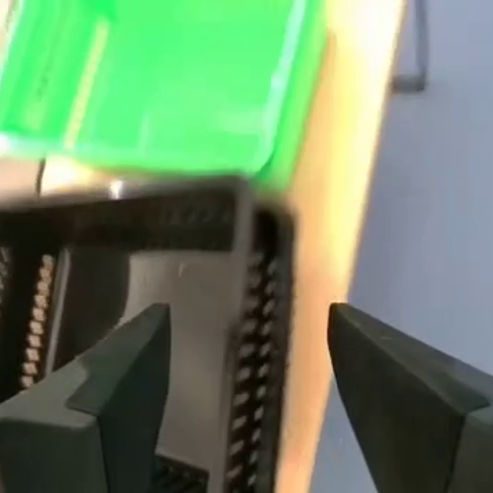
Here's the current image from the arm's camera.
The distance from the gripper fingertips to the green basket at (152,86) is what?
[A] 27.3 centimetres [B] 18.5 centimetres [C] 40.1 centimetres

B

With respect to the gripper, is the black basket at (73,259) located on the left or on the right?
[A] right [B] left

B

How far to go forward till I'm level with the black basket at (73,259)?
[A] 22.2 centimetres [B] 13.0 centimetres

B

